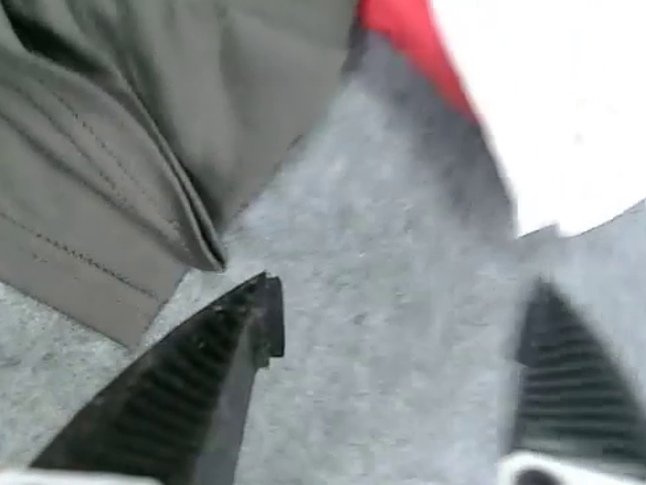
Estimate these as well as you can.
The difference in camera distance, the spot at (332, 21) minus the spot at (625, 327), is -0.117m.
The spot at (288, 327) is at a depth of 0.225m.
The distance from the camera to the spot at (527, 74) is 0.189m.
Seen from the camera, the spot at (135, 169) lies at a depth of 0.184m.
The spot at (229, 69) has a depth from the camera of 0.187m.
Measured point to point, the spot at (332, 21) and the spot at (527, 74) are 0.065m apart.
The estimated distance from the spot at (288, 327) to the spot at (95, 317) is 0.068m.
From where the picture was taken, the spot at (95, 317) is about 0.194m away.
